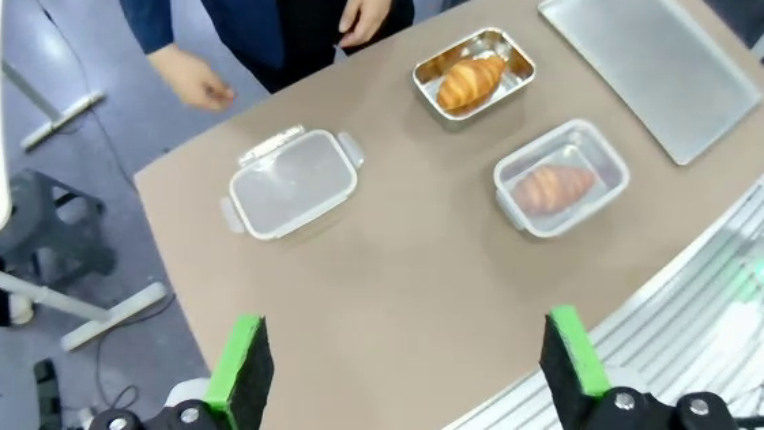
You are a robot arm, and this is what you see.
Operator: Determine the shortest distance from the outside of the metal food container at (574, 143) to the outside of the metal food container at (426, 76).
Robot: 8.3 centimeters.
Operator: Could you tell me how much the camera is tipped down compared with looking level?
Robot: 70°.
